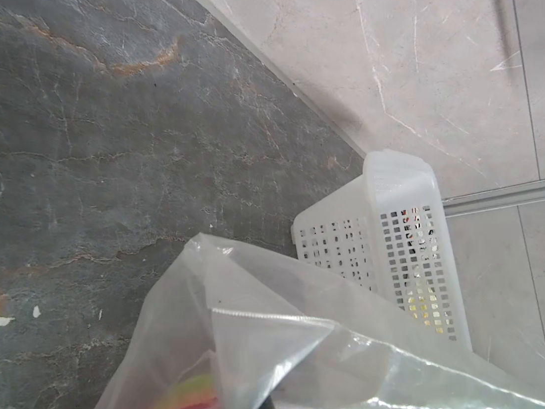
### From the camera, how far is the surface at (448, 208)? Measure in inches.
Approximately 35.1 inches.

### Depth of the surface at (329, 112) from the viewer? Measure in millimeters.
Approximately 515 millimeters.

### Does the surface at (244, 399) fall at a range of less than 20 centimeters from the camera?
Yep.

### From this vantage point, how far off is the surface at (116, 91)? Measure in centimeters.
Approximately 22.6 centimeters.

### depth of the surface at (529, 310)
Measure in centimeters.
Approximately 75.8 centimeters.

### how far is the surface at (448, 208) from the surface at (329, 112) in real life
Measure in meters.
Approximately 0.541 meters.

